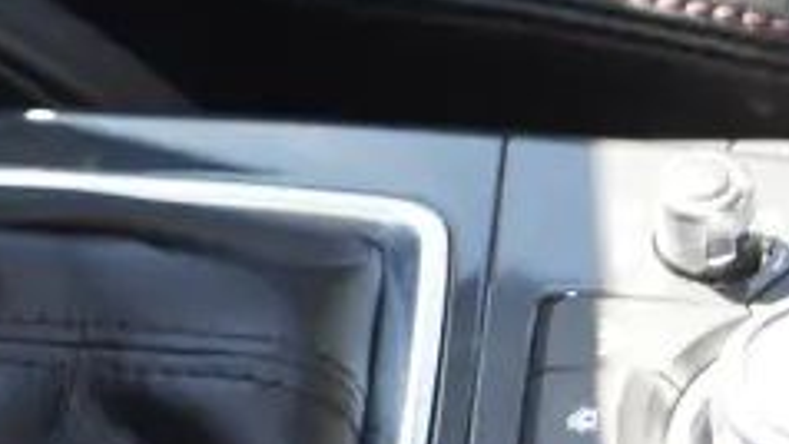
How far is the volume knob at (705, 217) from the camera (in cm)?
49.4
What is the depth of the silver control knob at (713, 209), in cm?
49.4
